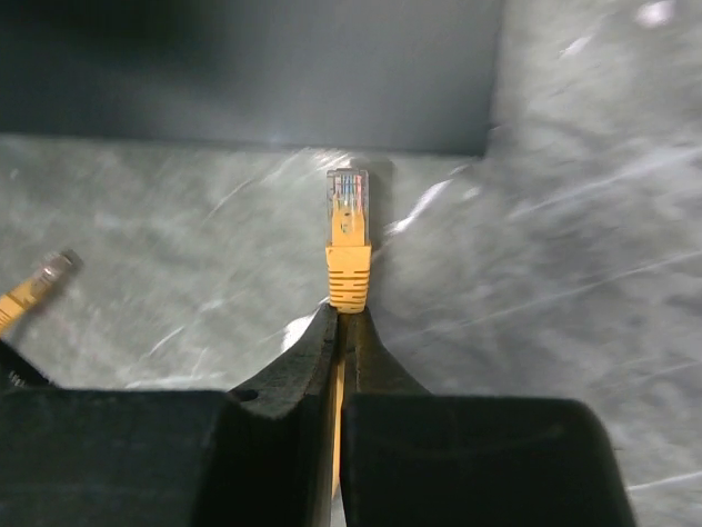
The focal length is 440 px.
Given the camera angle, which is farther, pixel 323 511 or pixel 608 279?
pixel 608 279

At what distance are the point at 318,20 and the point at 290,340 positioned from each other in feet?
0.351

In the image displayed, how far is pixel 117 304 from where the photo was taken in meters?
0.181

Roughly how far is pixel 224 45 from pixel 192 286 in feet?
0.281

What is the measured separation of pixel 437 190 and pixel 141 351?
14.0 centimetres

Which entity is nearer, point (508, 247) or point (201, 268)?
point (508, 247)

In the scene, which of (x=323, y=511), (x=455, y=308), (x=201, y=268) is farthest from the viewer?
(x=201, y=268)

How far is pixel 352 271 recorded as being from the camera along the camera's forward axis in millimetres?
129

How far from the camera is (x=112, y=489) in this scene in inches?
1.19

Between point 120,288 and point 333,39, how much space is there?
12.7 cm

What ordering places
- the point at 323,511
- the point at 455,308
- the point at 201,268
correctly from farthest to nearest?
the point at 201,268
the point at 455,308
the point at 323,511

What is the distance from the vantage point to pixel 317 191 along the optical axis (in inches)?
5.58

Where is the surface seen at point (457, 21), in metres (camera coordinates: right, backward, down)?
(0.028, -0.115, -0.065)

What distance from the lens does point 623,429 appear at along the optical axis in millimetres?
142

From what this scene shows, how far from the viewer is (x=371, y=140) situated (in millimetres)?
132

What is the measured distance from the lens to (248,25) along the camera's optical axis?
12.9 cm

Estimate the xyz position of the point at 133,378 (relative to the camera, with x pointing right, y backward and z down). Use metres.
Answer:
(-0.095, -0.193, 0.051)

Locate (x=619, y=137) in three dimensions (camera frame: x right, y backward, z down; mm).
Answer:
(72, -115, -34)

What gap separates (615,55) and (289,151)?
9.4 centimetres

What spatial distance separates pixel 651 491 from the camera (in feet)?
0.484

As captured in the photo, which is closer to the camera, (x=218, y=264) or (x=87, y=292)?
(x=218, y=264)

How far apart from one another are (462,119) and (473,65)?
0.014 m

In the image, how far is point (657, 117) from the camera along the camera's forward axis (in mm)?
111
